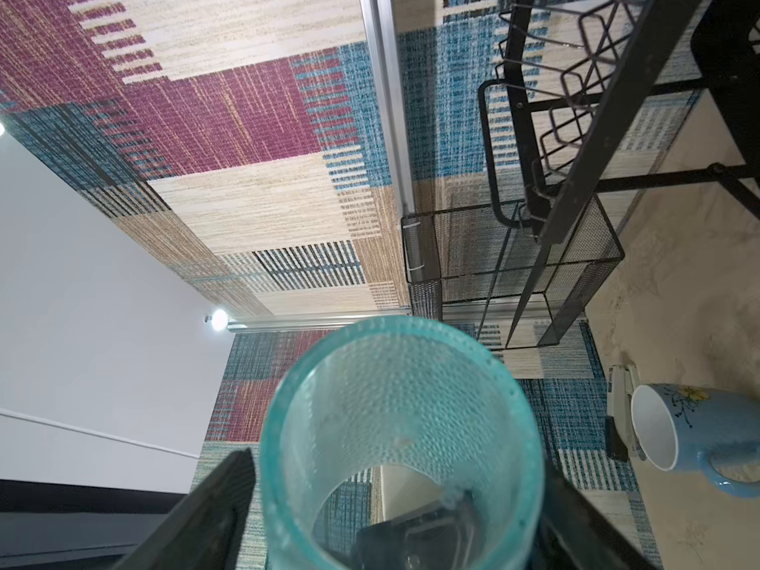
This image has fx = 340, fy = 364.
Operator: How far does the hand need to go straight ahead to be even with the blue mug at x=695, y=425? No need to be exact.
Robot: That'd be 7in.
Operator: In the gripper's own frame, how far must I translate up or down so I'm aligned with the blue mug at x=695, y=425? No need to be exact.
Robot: Shift 8in down.
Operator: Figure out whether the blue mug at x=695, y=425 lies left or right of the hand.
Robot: I'm going with right.
